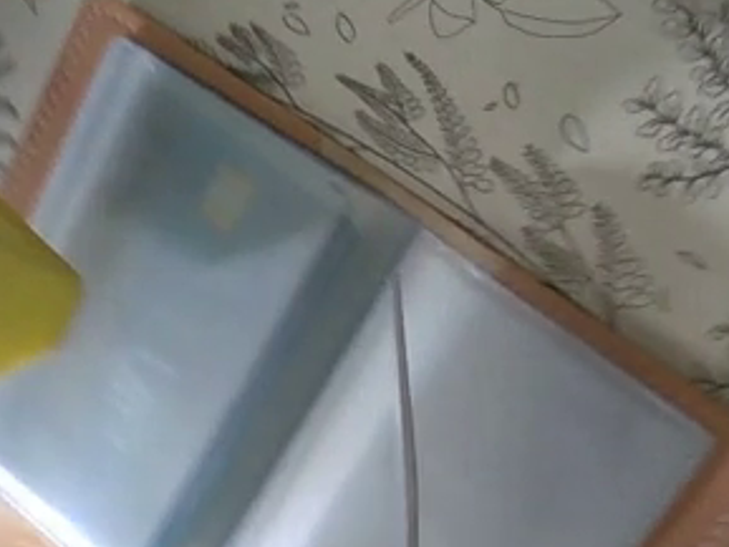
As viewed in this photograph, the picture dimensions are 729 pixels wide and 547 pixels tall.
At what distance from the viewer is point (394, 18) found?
185 mm

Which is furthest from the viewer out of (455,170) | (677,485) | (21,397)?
(21,397)

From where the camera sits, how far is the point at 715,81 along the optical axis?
0.535 feet

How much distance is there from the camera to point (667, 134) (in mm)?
166

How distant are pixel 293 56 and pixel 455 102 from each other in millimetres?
34

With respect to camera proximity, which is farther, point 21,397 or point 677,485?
point 21,397

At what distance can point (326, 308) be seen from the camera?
18.1 cm

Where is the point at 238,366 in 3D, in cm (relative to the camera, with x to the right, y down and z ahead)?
(-2.4, 1.8, 18.6)

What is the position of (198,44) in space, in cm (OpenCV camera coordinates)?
(-3.3, -4.5, 20.2)

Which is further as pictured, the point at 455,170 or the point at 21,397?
the point at 21,397

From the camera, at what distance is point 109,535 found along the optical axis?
0.197m

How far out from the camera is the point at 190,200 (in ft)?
0.625

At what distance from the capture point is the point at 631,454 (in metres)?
0.159

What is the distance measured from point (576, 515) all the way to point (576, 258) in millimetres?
44

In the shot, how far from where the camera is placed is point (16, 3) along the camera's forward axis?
0.720 feet

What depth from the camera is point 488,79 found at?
17.8 centimetres

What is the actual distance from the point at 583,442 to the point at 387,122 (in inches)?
2.70

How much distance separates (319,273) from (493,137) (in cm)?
3.9

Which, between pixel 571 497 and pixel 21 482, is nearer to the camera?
pixel 571 497

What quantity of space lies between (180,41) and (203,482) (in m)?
0.087

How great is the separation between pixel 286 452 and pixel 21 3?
0.370ft

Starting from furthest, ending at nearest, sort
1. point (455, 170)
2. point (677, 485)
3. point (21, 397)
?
1. point (21, 397)
2. point (455, 170)
3. point (677, 485)

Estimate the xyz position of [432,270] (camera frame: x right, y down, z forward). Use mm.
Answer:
(12, 0, 176)
